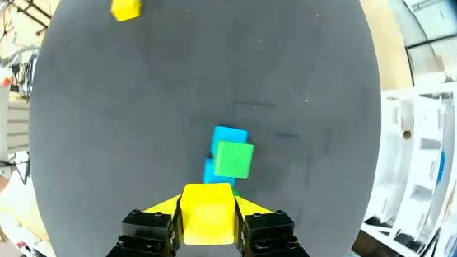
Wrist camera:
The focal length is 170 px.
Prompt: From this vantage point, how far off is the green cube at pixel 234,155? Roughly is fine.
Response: 0.15 meters

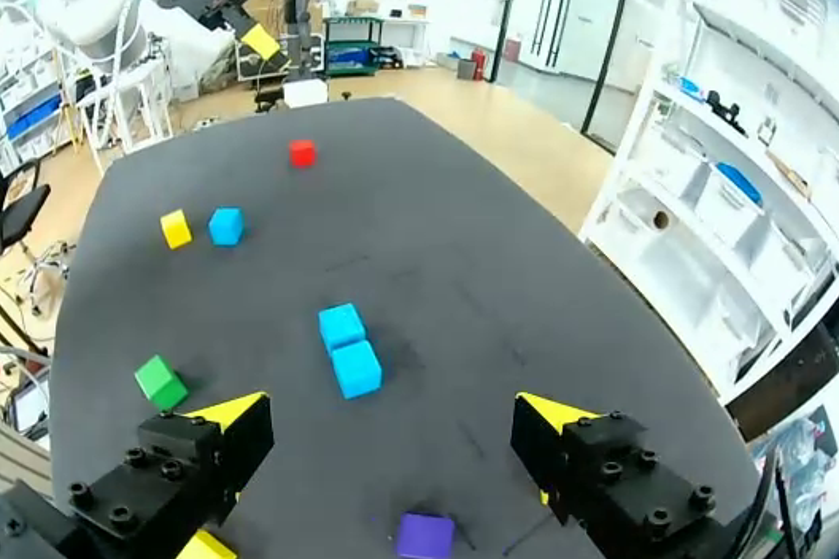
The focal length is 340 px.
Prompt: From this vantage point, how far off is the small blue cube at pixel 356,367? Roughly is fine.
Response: 0.24 meters

